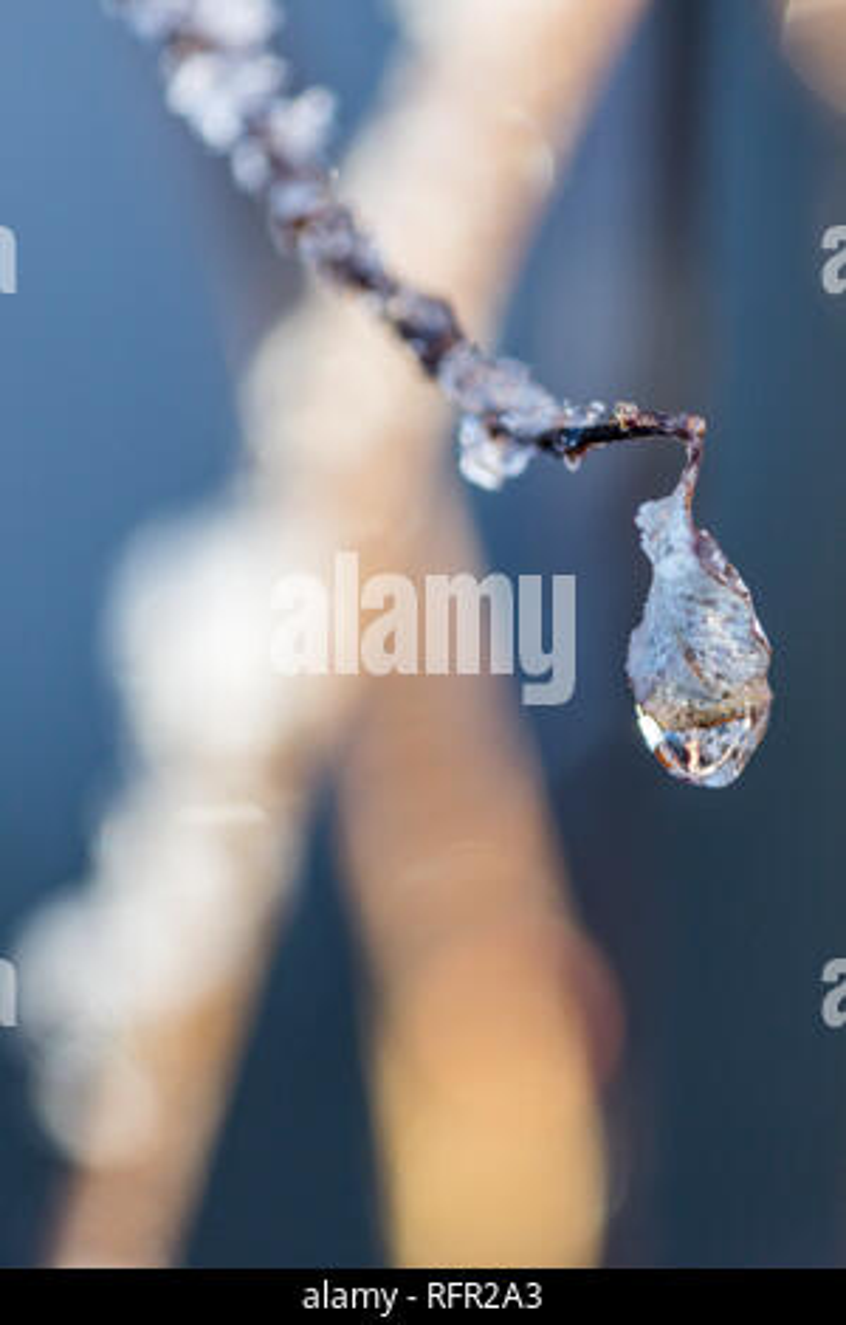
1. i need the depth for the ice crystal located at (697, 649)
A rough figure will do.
Depth: 9 cm.
